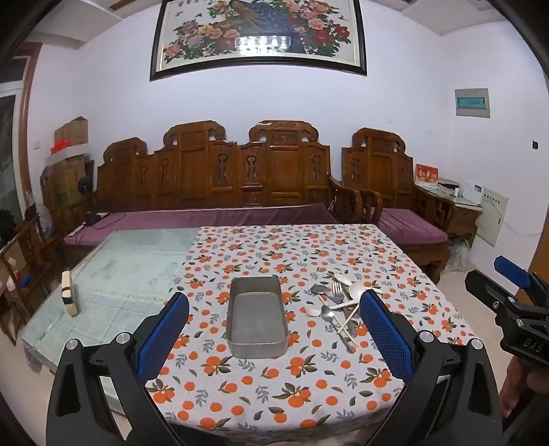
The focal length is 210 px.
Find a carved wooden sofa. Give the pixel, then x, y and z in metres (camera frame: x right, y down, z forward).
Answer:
[219,178], at (-0.413, -0.414, 1.529)

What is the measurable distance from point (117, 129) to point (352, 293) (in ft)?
7.124

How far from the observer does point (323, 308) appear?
1.615ft

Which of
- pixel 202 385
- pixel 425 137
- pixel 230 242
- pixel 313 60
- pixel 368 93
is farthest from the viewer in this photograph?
pixel 425 137

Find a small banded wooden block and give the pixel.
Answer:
(70,293)

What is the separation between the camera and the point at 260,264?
2.232ft

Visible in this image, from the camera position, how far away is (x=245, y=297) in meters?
0.533

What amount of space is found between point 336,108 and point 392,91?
24.28 inches

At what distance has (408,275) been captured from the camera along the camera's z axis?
603 mm

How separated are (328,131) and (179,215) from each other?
4.282 feet

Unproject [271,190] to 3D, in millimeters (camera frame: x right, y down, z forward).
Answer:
(-19, -318, 1557)

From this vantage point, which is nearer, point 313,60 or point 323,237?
point 323,237

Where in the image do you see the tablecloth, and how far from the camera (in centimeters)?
(292, 254), 74.1 centimeters

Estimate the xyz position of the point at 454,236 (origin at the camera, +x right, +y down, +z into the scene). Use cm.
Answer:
(154.0, 2.4, 131.7)

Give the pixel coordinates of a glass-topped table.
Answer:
(137, 260)

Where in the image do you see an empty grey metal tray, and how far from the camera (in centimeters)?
[256, 337], 41.7 centimeters

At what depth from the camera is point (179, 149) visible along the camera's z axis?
4.814 ft

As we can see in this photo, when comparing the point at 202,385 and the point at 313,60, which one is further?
the point at 313,60

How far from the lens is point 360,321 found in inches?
17.79

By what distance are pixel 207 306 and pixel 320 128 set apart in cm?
150.9

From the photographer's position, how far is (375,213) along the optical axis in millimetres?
1056

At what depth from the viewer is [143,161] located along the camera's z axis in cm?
146.7
